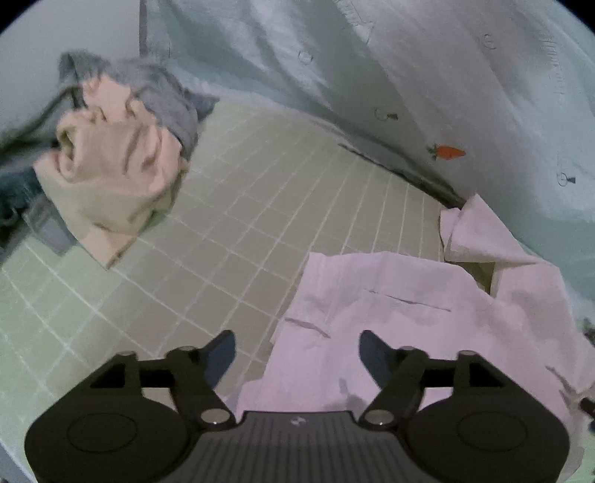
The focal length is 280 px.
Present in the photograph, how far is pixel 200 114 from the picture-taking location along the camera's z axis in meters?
0.430

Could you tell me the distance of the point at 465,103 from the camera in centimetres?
33.3

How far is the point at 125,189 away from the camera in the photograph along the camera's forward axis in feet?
0.784

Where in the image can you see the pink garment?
[409, 316]

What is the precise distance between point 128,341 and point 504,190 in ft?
2.035

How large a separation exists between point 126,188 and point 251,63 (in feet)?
1.310

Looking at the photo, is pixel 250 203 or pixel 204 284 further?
pixel 250 203

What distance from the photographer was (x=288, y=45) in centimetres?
39.3

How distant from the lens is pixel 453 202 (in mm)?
490

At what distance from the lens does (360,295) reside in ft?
0.976

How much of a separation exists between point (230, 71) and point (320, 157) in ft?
0.947

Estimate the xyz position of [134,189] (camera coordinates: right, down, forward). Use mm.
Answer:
(-167, -84, 248)

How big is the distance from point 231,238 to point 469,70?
0.455 metres

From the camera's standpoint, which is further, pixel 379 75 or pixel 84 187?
pixel 379 75

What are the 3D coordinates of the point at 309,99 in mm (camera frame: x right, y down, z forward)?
(30, -337, 474)

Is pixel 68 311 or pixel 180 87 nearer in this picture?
pixel 68 311

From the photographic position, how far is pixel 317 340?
260 mm

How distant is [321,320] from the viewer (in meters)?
0.275
